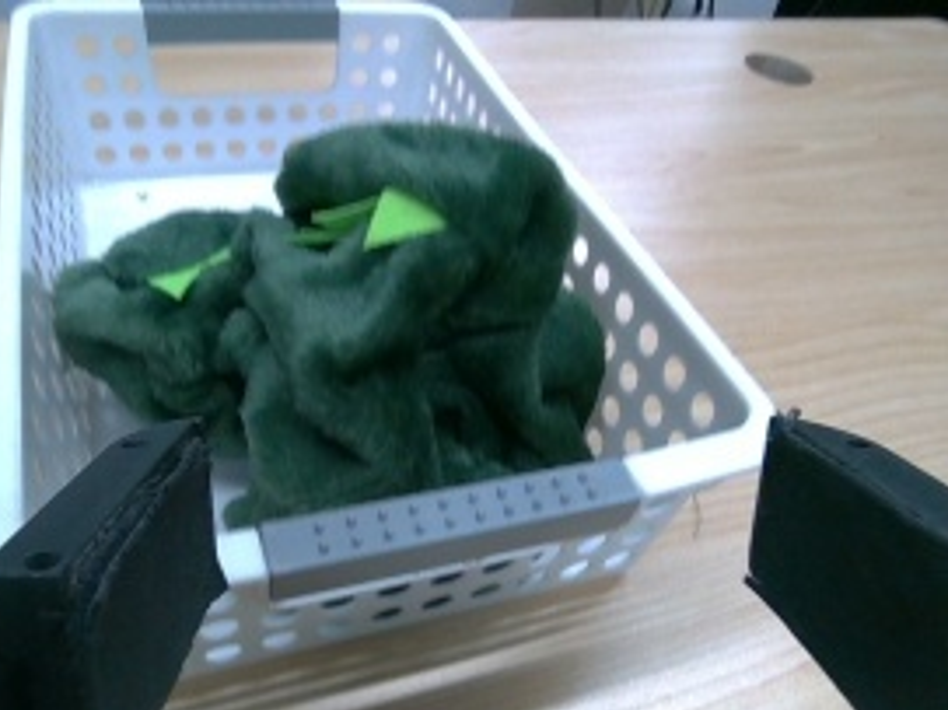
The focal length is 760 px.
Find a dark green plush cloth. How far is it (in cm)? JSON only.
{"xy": [393, 365], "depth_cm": 17.5}
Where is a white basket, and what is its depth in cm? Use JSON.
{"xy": [362, 568], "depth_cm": 14.7}
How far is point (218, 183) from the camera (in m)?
0.344
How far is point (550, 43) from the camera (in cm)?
51.0
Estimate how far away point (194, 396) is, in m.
0.216
